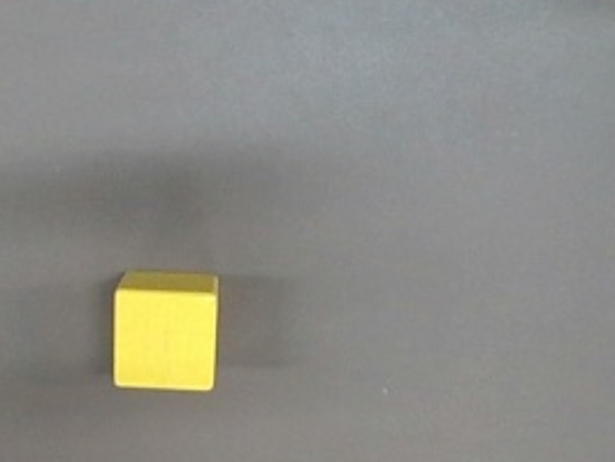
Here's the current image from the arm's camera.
How far away from the viewer does the block at [165, 330] sit in cm? Answer: About 43.0 cm from the camera.
Give the depth of pixel [609, 435] relative to the camera. In cm, please. Answer: About 50.4 cm from the camera.
Using depth, how far is pixel [599, 10] from the block at [165, 330] in cm? Answer: About 26.6 cm.
Pixel [500, 330] is how far from pixel [609, 435] in cm? Answer: Around 8.9 cm, point to point.
What's the camera's distance to pixel [474, 126] in cm? Answer: Somewhere near 47.4 cm.
How far from the camera would you say pixel [216, 291] is in cm? Answer: Estimated at 47.6 cm.
i need the depth for pixel [500, 110]
In cm, please. Answer: That's 47.4 cm.
Distance from camera to pixel [599, 10]: does it exceed 20 cm? Answer yes or no. Answer: Yes.
